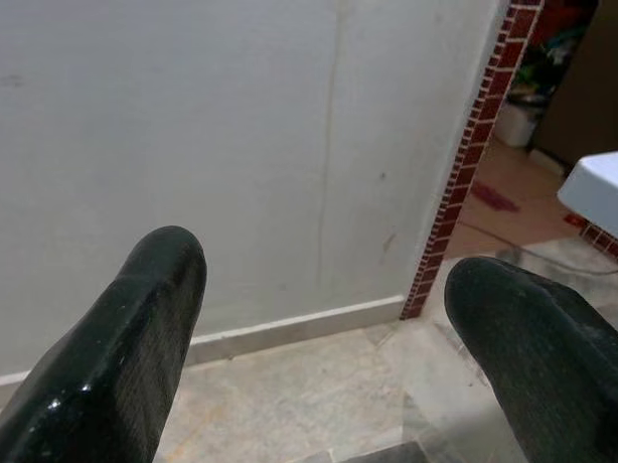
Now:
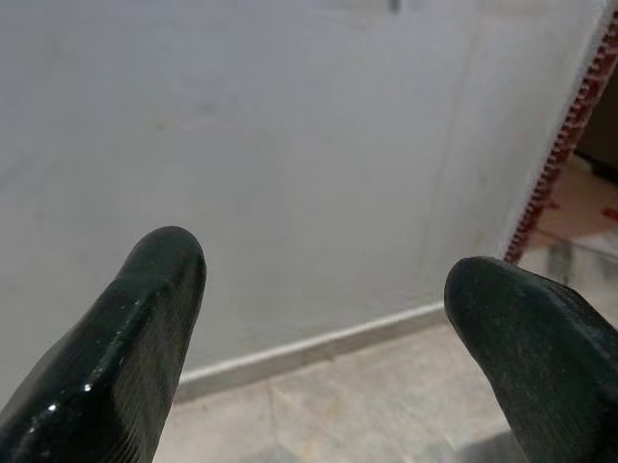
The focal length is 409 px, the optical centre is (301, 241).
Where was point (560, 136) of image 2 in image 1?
[466, 132]
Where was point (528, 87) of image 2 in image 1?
[428, 75]
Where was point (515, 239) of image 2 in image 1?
[430, 242]
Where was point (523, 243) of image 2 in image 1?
[441, 247]
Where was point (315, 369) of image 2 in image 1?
[209, 368]
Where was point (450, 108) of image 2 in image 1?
[332, 95]
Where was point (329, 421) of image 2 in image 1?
[209, 424]
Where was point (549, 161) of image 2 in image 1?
[457, 159]
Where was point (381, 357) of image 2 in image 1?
[283, 359]
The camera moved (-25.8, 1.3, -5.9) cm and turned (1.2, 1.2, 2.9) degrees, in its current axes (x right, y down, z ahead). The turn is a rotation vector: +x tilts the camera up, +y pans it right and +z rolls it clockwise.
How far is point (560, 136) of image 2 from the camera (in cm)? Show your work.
Same point in image 1: (466, 132)
Lens distortion: small
Corrected for the turn = (466, 132) rotated by (-1.2, -1.2, -2.9) degrees = (450, 134)
Shift in x = 450 - 560 = -110 px
Pixels from centre = 450 - 301 = 149 px
Depth = (focal length × move right - pixels from centre × move ahead) / shift = (409 × (-25.8) - 149 × (-5.9)) / (-110) = (-10552.2 - (-879.1)) / (-110) = -9673.1 / (-110) = 87.9 cm
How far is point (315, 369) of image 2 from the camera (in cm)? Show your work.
Same point in image 1: (209, 368)
Lens distortion: small
Corrected for the turn = (209, 368) rotated by (-1.2, -1.2, -2.9) degrees = (206, 383)
Shift in x = 206 - 315 = -109 px
Pixels from centre = 206 - 301 = -95 px
Depth = (focal length × move right - pixels from centre × move ahead) / shift = (409 × (-25.8) - (-95) × (-5.9)) / (-109) = (-10552.2 - 560.5) / (-109) = -11112.7 / (-109) = 102.0 cm
